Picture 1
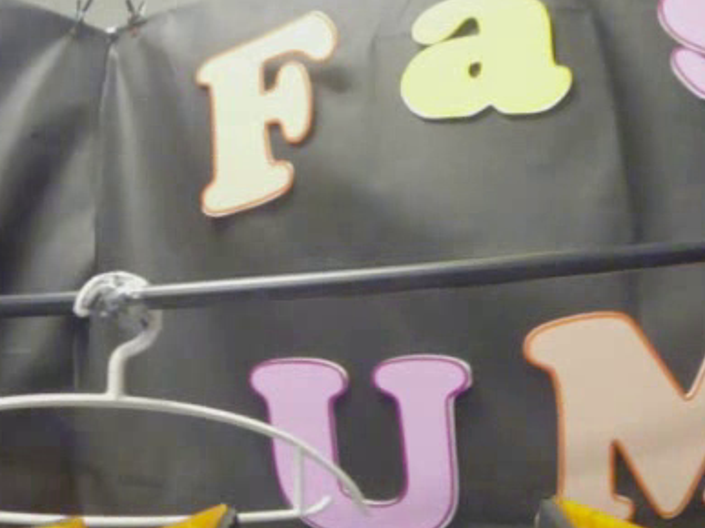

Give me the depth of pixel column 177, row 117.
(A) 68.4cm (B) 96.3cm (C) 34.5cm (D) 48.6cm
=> (B) 96.3cm
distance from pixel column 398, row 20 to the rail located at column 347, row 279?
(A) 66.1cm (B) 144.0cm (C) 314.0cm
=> (A) 66.1cm
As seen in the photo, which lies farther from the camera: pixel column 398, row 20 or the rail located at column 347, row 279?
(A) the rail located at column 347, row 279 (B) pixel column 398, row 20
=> (B) pixel column 398, row 20
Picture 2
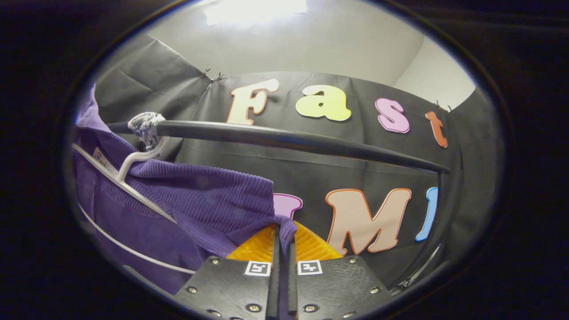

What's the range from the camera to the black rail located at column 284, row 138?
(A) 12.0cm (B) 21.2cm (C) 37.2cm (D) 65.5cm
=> (A) 12.0cm
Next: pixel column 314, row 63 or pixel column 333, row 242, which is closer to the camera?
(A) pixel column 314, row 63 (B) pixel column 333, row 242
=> (B) pixel column 333, row 242
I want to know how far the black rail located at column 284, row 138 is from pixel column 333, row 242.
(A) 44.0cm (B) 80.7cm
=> (A) 44.0cm
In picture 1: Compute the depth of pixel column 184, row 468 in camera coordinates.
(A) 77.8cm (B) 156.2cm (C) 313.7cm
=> (A) 77.8cm
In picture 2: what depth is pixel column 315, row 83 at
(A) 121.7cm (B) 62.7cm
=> (B) 62.7cm
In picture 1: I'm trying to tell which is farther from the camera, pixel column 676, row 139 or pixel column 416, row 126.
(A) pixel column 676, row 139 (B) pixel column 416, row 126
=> (B) pixel column 416, row 126
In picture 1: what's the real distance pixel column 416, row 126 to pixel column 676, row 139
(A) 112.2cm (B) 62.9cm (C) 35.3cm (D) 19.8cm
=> (C) 35.3cm
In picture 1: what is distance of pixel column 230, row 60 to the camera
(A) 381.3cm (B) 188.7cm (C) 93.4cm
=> (C) 93.4cm
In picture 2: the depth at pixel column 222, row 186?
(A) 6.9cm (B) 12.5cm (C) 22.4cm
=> (B) 12.5cm
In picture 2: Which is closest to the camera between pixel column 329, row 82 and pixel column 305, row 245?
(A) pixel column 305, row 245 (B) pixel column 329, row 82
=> (A) pixel column 305, row 245
